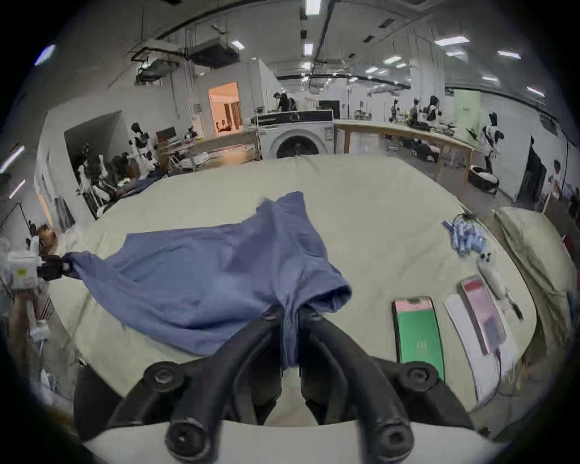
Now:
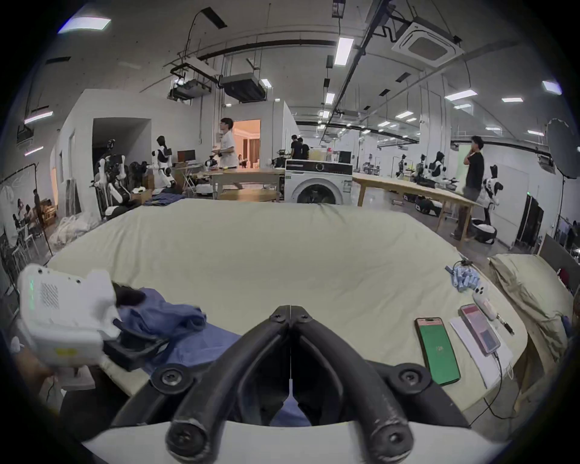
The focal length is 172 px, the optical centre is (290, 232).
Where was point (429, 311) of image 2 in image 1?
[418, 284]
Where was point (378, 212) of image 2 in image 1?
[364, 158]
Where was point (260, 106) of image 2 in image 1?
[234, 68]
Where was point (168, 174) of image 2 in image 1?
[149, 158]
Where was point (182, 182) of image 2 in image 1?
[166, 161]
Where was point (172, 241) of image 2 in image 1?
[139, 230]
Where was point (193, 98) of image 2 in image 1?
[161, 77]
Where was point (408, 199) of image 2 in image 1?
[404, 145]
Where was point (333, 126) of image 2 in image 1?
[318, 77]
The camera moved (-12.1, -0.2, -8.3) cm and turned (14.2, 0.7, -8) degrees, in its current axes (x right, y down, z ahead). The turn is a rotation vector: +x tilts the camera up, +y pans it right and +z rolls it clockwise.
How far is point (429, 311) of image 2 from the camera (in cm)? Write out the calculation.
Match in image 1: (418, 284)
Lens distortion: too large to triangulate
Depth: about 28.6 cm
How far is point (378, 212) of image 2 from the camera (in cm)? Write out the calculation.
Match in image 1: (364, 158)
Lens distortion: too large to triangulate
Depth: about 99.2 cm
